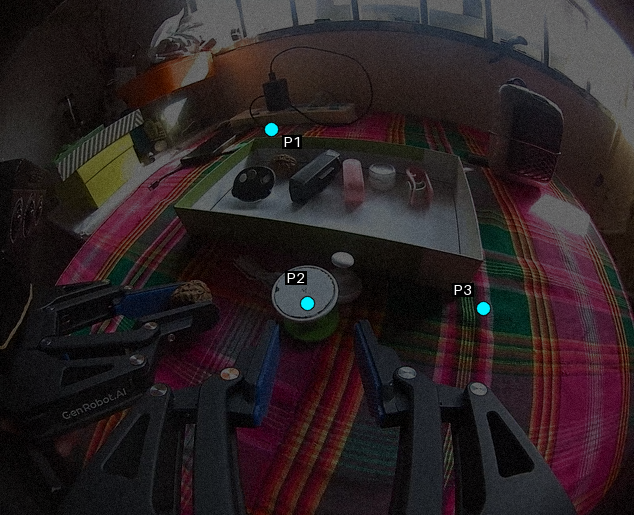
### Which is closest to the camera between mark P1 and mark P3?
mark P3

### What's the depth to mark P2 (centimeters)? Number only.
11.8

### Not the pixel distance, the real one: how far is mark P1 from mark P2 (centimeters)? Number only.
40.4

